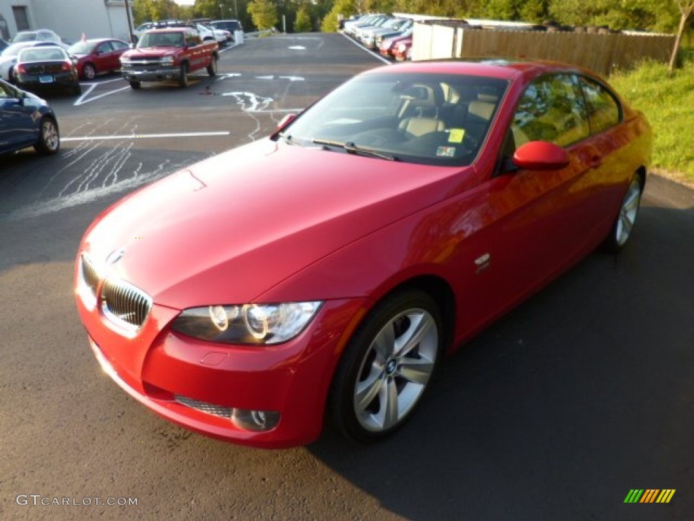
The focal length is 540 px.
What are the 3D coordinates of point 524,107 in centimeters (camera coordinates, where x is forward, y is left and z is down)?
(324, -106, -92)

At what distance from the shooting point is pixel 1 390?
302 cm

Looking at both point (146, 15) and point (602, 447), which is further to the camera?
point (146, 15)

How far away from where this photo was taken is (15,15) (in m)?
42.5

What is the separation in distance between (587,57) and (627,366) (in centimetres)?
1459

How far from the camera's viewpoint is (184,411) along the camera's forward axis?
224cm

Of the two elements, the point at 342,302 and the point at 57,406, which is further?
the point at 57,406

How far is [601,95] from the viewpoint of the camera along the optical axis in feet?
14.0

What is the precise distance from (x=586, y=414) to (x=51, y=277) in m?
4.02

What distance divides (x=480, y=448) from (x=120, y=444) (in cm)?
174

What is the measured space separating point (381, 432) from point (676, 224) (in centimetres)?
444

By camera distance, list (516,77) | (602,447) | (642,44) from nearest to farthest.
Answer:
(602,447)
(516,77)
(642,44)

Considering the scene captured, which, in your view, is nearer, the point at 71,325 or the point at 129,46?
the point at 71,325

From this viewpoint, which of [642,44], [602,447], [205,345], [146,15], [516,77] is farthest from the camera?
[146,15]

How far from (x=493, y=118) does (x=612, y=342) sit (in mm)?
1639

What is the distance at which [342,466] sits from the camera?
250cm

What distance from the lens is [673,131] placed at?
8344 mm

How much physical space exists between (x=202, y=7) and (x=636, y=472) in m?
88.0

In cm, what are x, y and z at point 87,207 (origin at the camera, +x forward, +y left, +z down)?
(595, 286, -58)

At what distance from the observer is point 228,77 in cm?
1911

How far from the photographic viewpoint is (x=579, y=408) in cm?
288

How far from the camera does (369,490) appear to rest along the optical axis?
2.38m

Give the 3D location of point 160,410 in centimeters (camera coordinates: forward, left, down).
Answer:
(226, 78, 63)
